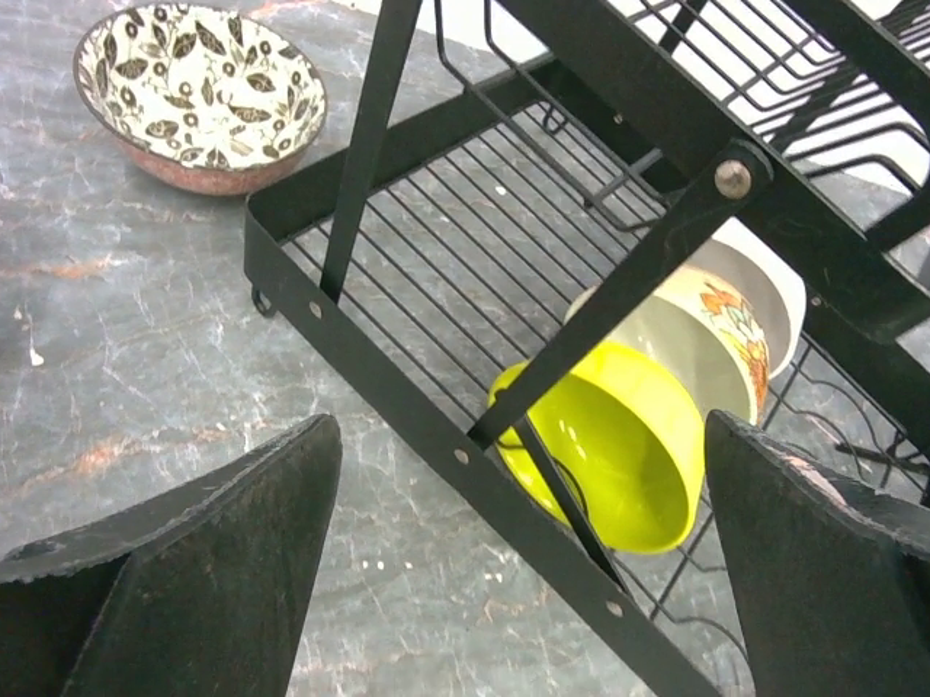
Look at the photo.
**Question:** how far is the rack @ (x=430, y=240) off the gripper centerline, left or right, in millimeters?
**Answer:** 59 mm to the left

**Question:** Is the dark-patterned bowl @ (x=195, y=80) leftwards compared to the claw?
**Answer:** yes

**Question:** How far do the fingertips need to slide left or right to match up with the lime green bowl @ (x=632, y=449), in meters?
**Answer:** 0.056 m to the right

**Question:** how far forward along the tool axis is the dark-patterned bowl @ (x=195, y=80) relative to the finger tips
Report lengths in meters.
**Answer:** roughly 0.272 m

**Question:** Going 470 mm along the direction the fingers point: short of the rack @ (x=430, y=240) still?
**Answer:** no

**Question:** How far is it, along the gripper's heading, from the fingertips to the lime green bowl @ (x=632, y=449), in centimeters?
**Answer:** roughly 8.3 cm

